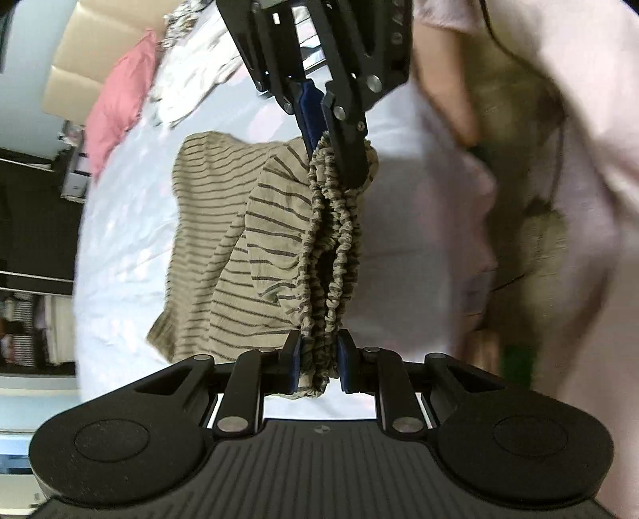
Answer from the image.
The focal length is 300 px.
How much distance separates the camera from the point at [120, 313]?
Approximately 24.8 in
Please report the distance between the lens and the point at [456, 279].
Approximately 8.7 in
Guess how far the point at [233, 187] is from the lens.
Approximately 13.8 in
